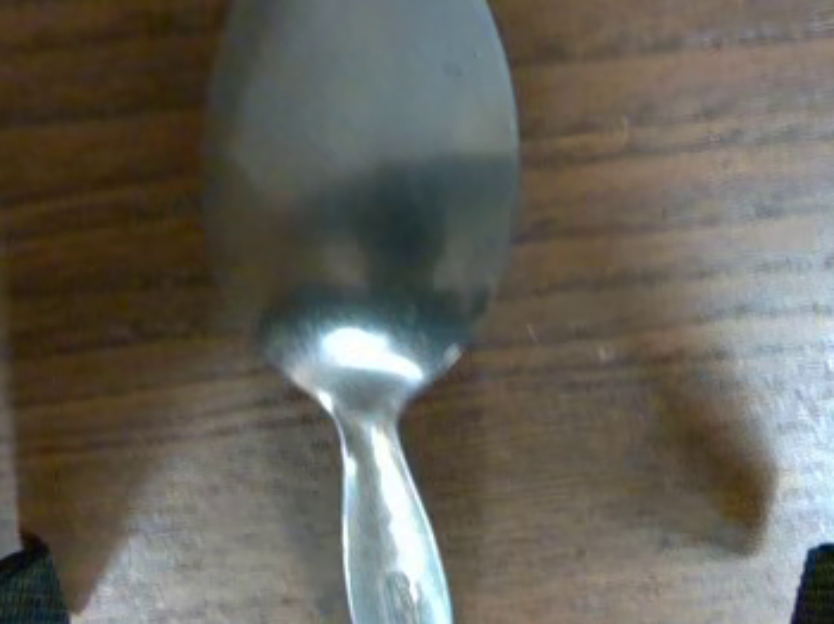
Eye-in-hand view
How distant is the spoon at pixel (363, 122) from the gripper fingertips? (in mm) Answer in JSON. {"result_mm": 57}
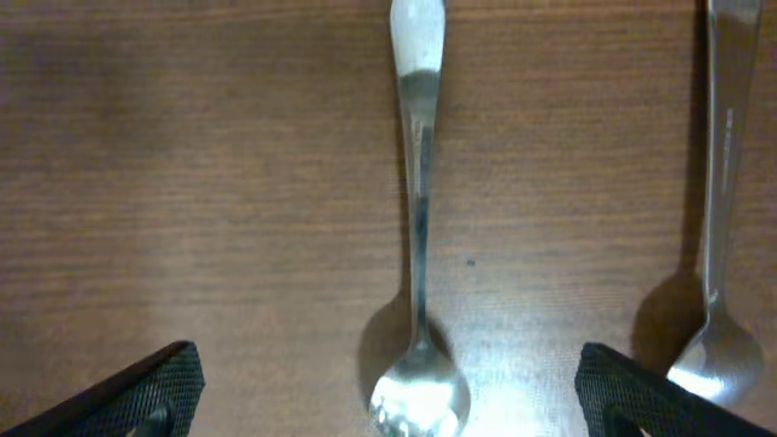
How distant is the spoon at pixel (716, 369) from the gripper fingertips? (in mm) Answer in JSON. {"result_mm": 153}
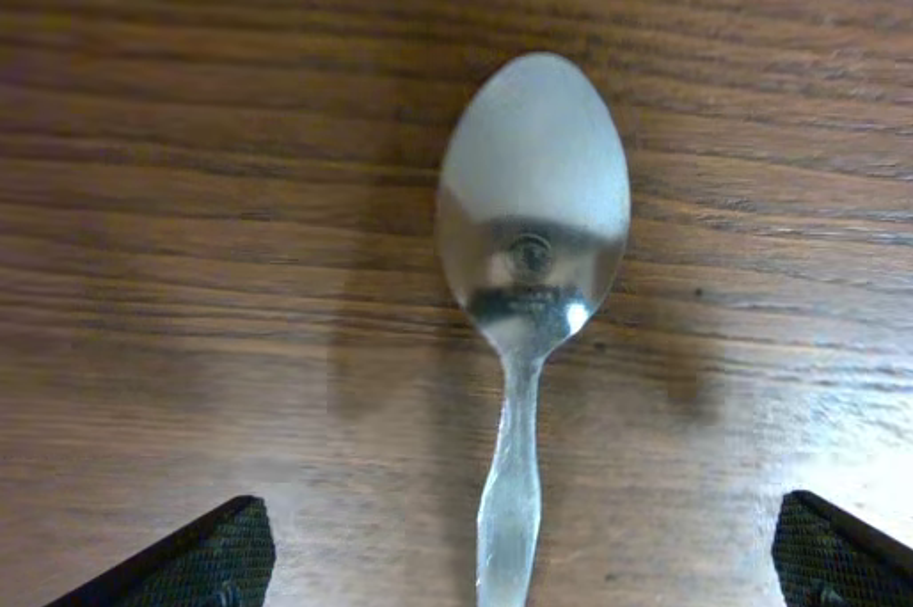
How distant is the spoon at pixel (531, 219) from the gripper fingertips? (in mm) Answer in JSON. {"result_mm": 50}
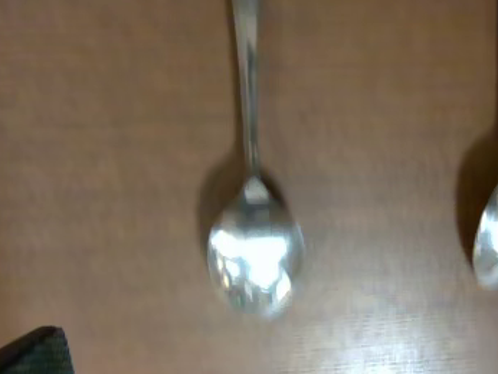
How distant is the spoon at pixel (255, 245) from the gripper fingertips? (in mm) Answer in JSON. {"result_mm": 110}
